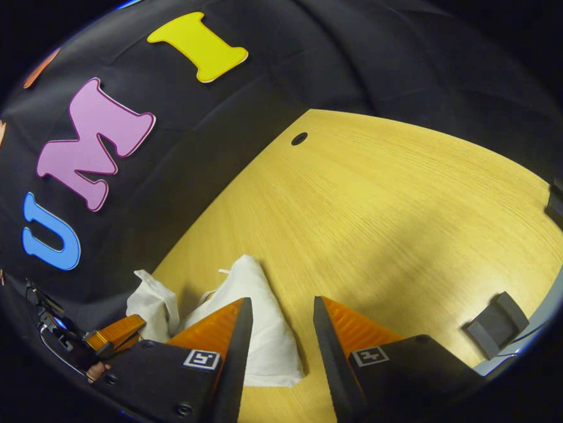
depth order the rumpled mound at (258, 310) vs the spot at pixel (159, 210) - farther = the spot at pixel (159, 210)
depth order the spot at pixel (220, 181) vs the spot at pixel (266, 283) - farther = the spot at pixel (220, 181)
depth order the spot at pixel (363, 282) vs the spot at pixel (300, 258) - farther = the spot at pixel (300, 258)
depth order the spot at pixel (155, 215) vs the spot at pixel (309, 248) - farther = the spot at pixel (155, 215)
